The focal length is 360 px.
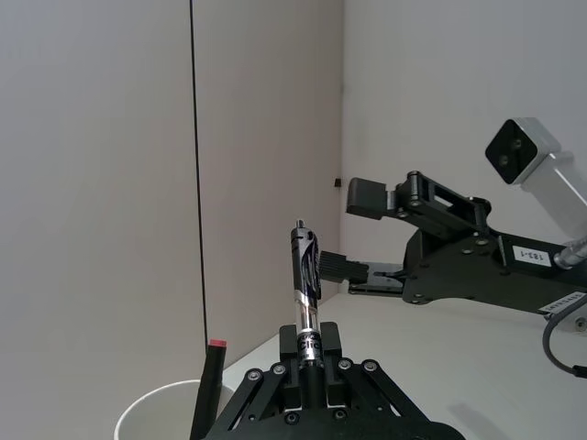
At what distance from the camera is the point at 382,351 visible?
56.8 cm

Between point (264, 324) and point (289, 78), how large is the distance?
0.41 metres

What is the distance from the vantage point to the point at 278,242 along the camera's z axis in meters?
0.60

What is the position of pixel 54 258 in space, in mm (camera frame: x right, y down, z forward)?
(-211, 38, 314)

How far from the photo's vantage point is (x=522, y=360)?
21.75 inches

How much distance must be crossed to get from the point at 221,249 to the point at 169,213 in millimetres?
102

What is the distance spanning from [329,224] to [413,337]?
10.53 inches

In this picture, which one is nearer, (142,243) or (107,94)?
(107,94)

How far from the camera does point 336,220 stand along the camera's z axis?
77.2 centimetres

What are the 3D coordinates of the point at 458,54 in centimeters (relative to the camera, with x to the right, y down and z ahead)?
(27.6, -27.2, 60.8)

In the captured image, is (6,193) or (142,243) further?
(142,243)

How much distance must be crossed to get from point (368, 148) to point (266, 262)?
1.032 feet

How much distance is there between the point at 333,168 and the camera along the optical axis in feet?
2.43

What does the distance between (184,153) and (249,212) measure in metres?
0.14

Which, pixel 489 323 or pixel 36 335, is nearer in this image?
pixel 36 335

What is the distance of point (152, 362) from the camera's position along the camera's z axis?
0.41m

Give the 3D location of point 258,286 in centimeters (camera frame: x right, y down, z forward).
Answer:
(-5.8, 11.3, 56.8)

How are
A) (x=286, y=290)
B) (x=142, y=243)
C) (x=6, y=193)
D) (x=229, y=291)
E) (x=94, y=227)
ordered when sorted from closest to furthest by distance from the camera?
1. (x=6, y=193)
2. (x=94, y=227)
3. (x=142, y=243)
4. (x=229, y=291)
5. (x=286, y=290)

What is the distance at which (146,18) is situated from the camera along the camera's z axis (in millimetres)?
370

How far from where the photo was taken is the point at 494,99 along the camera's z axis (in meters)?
0.59

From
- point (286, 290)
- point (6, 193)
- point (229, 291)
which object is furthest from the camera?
point (286, 290)

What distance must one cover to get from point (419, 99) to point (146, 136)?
0.48m

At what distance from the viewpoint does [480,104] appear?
599 mm
